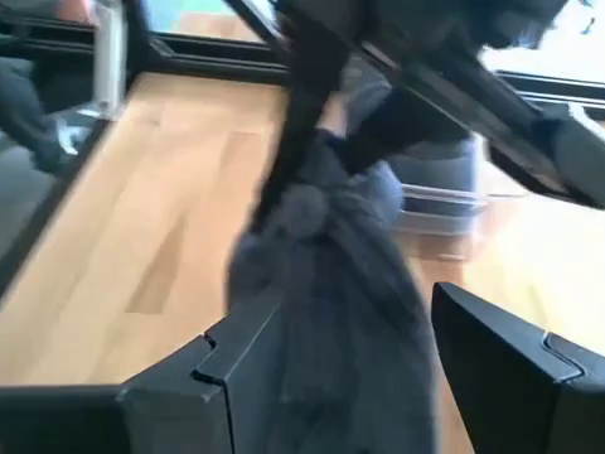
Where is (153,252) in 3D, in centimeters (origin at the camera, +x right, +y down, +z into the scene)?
(-14.1, 2.5, 39.6)

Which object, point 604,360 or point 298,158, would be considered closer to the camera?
point 604,360

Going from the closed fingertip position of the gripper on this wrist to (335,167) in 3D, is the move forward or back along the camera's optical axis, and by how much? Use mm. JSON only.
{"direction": "forward", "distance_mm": 34}

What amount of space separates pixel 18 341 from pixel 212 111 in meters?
0.331

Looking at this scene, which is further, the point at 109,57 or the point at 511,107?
the point at 109,57

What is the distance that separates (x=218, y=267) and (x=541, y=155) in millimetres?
307

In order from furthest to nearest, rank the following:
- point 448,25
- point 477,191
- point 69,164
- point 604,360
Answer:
point 69,164
point 477,191
point 448,25
point 604,360

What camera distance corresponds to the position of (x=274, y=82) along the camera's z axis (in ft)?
1.896

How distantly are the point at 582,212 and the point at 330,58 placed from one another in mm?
453

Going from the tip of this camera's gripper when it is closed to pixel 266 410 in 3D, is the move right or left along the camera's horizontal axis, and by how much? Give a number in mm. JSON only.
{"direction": "left", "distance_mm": 25}

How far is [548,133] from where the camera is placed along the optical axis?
5.01 inches

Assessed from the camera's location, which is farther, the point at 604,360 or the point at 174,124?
the point at 174,124

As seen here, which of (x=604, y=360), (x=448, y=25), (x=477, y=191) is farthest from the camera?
(x=477, y=191)

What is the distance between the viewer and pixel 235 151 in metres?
0.490

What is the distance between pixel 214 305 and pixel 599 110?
1.946 feet

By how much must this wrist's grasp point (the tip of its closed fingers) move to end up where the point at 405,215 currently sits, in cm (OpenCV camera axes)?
(7.2, -3.0, 24.2)

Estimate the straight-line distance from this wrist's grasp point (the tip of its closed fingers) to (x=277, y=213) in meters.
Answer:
0.052

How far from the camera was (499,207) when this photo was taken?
1.477ft

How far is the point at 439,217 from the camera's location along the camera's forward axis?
0.350 m

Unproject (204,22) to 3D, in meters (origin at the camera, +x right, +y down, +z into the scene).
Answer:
(-0.155, -0.326, 0.658)

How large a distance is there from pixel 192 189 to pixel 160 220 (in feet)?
0.163

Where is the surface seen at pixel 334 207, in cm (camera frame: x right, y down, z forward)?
(1.1, -0.7, 13.8)

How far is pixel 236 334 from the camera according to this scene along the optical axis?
0.074 m

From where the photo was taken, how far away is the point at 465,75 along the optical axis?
0.130 metres

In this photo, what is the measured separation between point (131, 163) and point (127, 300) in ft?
0.581

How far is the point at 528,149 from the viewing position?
0.442 ft

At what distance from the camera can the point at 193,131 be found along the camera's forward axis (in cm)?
50.9
